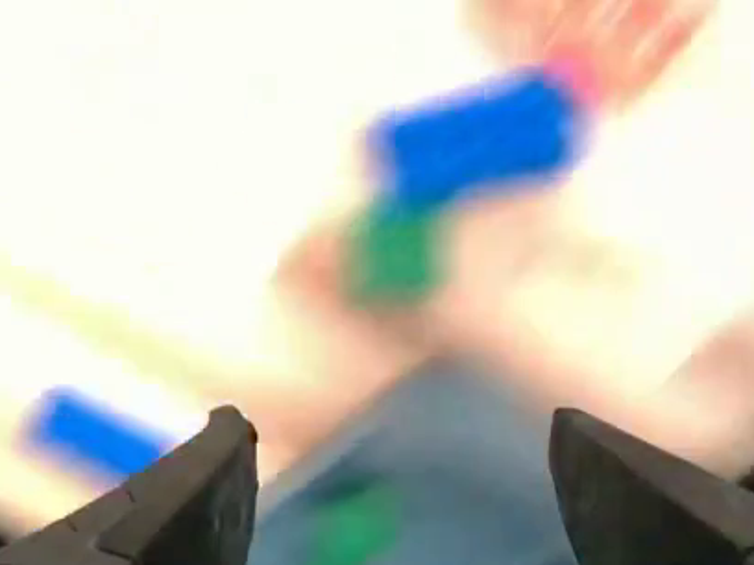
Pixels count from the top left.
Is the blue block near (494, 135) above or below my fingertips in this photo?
above
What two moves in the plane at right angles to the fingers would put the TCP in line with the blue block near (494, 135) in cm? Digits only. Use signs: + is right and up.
+3.7, +4.9
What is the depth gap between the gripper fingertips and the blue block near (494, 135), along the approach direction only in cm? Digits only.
10.6
